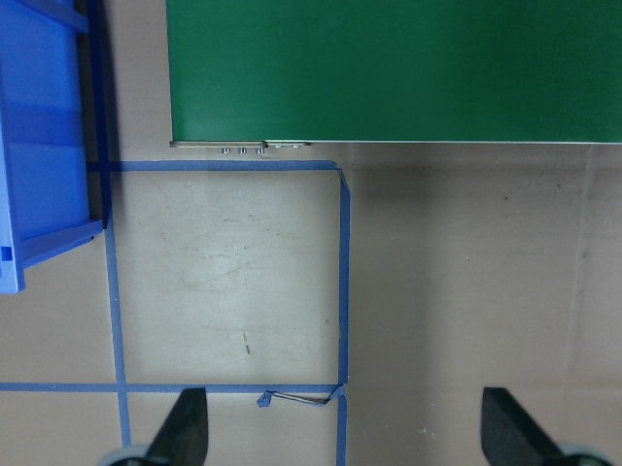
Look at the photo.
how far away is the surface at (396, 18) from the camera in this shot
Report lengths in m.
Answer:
I'd estimate 0.356 meters.
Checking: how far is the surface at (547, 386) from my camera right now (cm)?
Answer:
Roughly 48.5 centimeters.
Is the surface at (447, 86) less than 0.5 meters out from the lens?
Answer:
yes
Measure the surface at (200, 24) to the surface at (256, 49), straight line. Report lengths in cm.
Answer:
About 4.8 centimeters apart.
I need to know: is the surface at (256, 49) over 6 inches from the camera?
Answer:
yes
